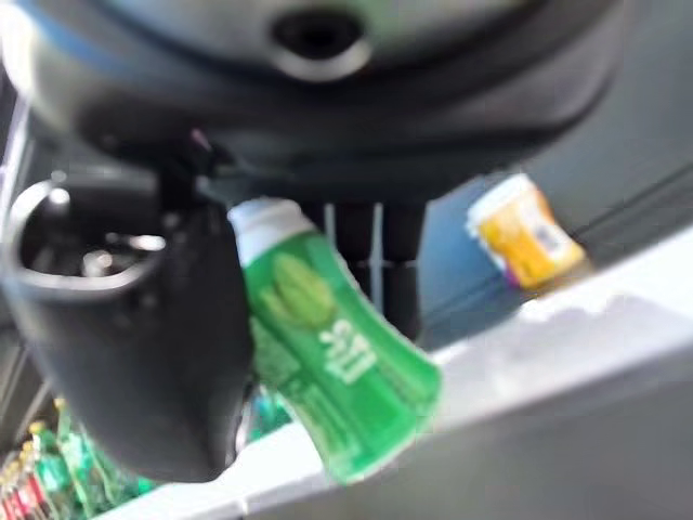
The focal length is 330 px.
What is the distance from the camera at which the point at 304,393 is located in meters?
0.09

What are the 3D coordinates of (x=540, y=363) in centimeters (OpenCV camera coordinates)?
(8.4, 4.0, 14.0)

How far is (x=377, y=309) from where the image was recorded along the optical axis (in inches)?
5.87

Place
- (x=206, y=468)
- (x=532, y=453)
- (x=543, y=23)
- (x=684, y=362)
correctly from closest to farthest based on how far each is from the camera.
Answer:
(x=543, y=23) → (x=206, y=468) → (x=684, y=362) → (x=532, y=453)

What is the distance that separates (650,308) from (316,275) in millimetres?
127

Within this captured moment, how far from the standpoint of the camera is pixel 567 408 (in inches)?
5.20

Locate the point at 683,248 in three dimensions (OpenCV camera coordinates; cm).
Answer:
(12.6, -0.8, 12.0)

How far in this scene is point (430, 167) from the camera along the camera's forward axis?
6.3cm

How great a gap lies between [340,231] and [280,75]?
0.311 ft

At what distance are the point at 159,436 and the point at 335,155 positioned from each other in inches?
2.43

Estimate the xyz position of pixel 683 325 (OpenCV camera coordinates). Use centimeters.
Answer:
(11.5, 1.9, 11.0)

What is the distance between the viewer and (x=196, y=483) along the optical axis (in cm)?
7.4

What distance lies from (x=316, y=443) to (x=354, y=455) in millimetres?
11

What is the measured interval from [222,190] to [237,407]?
2.06 inches

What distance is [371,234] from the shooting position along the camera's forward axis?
0.479ft

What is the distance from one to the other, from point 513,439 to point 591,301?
70 millimetres

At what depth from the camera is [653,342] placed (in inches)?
4.51

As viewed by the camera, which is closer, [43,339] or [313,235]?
[43,339]

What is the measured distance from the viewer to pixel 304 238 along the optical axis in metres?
0.09

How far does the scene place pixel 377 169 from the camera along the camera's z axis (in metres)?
0.06

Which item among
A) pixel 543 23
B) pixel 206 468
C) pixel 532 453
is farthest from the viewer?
pixel 532 453

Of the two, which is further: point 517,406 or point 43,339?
point 517,406
